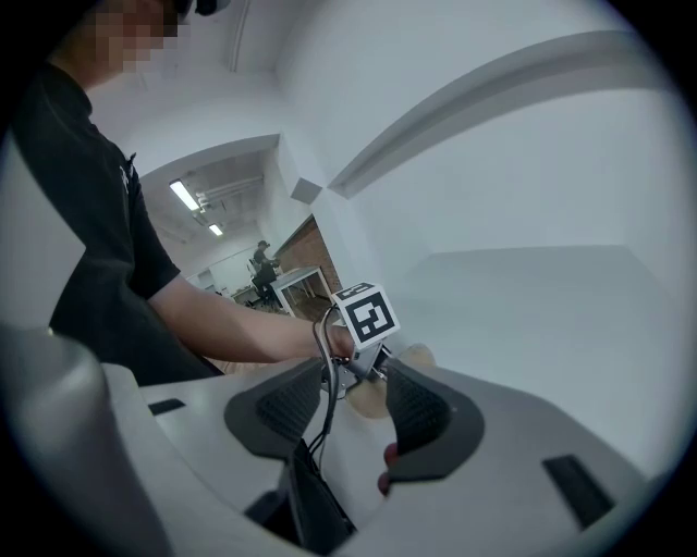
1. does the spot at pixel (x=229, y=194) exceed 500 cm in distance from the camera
No.
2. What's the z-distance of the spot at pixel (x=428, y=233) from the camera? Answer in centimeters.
94.0 cm.
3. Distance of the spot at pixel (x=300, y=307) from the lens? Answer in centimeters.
355.2 cm.
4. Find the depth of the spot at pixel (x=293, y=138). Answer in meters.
1.108 m.
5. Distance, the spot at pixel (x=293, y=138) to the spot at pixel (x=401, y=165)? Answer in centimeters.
98.0 cm.
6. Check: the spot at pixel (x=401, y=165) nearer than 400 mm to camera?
No.
